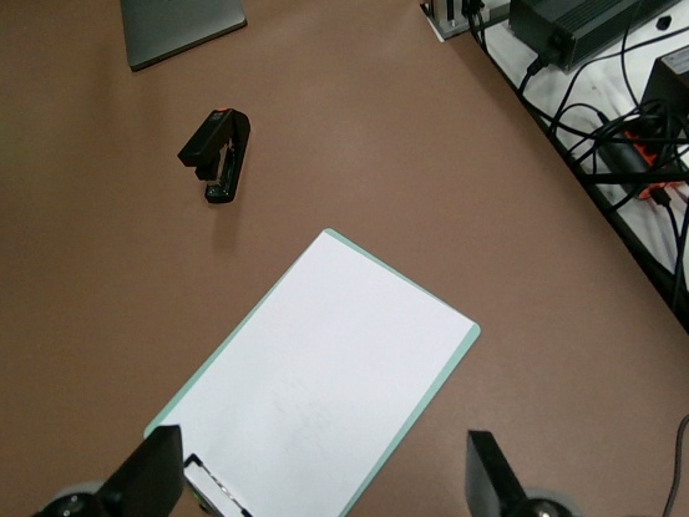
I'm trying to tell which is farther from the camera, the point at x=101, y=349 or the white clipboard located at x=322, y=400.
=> The point at x=101, y=349.
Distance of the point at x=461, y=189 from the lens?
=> 57.4 cm.
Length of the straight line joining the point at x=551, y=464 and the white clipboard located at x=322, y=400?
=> 22.3 cm.
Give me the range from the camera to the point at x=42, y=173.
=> 75.3 cm.
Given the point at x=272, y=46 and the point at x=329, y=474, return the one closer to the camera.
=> The point at x=329, y=474.
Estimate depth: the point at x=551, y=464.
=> 42.0 cm.
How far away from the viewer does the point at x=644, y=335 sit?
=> 45.2 cm.
